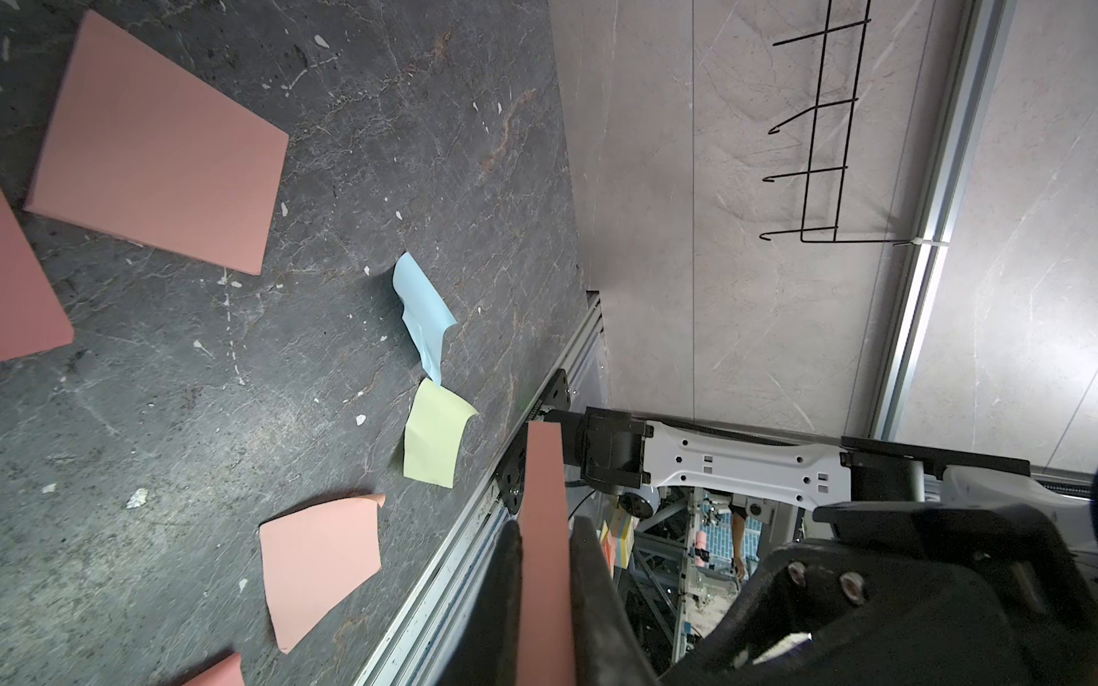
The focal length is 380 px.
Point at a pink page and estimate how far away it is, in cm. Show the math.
Location: (158, 170)
Opposite edges: (141, 243), (190, 74)
Size in pixels = √((190 − 141)² + (243 − 74)²) = 176 px
Physical size ≈ 7.6 cm
Depth = focal length × physical size ÷ size in pixels = 380 × 7.6 ÷ 176 = 16.4 cm
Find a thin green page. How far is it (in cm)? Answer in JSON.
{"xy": [440, 415], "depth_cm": 33.8}
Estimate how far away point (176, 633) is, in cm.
17.9
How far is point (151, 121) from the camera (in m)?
0.164
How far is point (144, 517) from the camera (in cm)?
16.7
